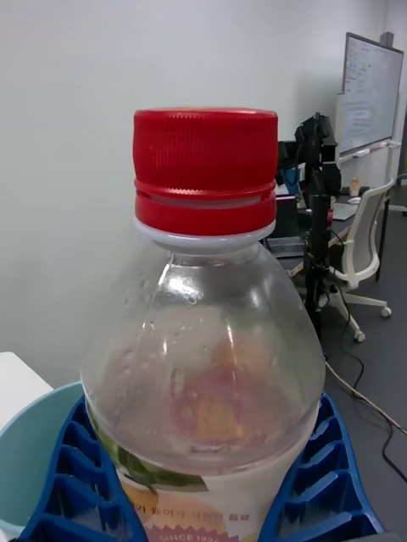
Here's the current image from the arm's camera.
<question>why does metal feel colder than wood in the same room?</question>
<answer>metal conducts heat away from your hand faster than wood does.</answer>
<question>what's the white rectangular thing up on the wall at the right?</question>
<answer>it looks like a whiteboard with some writing on it.</answer>
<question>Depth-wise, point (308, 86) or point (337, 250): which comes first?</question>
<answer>Point (337, 250)</answer>
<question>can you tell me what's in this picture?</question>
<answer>a clear plastic bottle with a red lid sits between two blue gripper fingers, with a chair, desk and some dark equipment in the room behind it.</answer>
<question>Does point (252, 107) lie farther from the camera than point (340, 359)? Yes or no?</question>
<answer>Yes</answer>
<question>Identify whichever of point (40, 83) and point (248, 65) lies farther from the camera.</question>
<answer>Point (248, 65)</answer>
